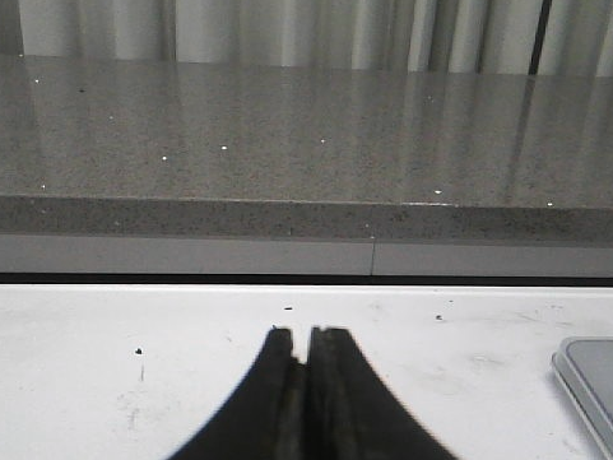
camera to the spot at (338, 300) distance pls
I need it in centimetres.

62.8

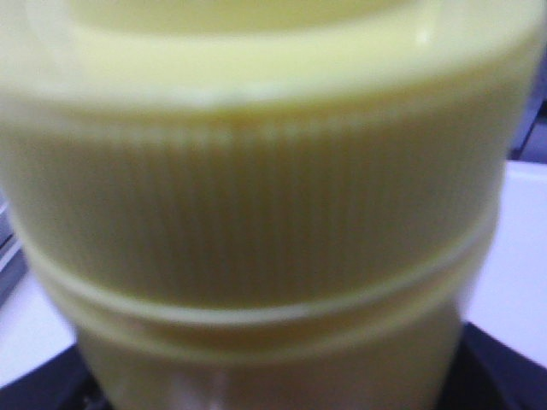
camera to the spot at (292, 107) distance pls
I need it in centimetres.

15.7

